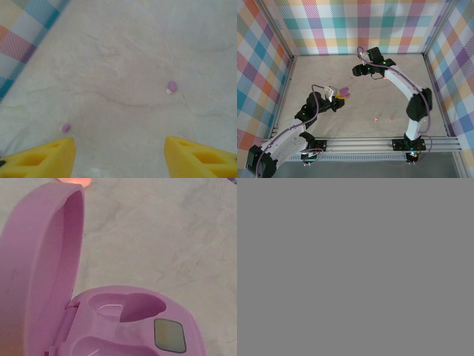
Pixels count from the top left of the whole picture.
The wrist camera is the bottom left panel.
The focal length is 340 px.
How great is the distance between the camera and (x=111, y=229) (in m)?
0.463

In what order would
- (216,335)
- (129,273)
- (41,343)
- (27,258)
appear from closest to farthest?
(27,258) → (41,343) → (216,335) → (129,273)

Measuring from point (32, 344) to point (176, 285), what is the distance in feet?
1.198

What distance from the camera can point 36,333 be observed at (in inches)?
3.18

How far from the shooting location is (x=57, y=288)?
0.339ft

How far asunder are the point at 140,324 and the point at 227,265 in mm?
429

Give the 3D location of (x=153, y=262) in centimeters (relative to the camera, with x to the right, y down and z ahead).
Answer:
(4.7, -0.6, 44.5)

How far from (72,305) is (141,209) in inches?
17.14

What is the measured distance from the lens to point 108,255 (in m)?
0.425

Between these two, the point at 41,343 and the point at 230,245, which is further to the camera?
the point at 230,245

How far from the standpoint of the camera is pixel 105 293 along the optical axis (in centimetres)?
10.7

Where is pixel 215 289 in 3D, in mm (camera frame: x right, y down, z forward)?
(129, 30, 445)

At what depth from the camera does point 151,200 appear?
55.0cm

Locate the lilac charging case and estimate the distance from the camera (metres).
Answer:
[131, 355], 0.085 metres

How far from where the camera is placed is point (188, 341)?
8.9 centimetres

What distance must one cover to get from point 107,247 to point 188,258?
121 millimetres

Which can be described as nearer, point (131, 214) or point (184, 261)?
point (184, 261)

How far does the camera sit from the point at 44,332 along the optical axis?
8.5 centimetres
